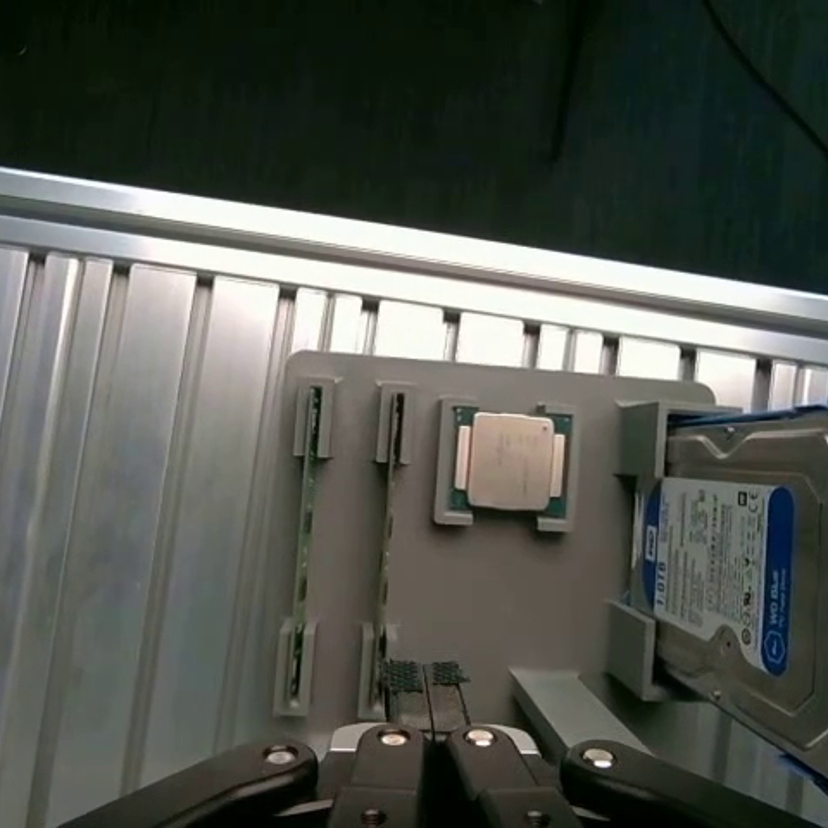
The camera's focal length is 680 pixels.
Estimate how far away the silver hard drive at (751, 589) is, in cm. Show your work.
Actual size ≈ 10.0 cm
Endpoints: (747, 724), (758, 423)
Size in the image = √((758 − 747)² + (724 − 423)²) = 301 px
Depth = focal length × actual size / size in the image = 680 × 10.0 / 301 = 22.6 cm
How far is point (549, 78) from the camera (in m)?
1.234
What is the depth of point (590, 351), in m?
0.334
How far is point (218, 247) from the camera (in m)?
0.325
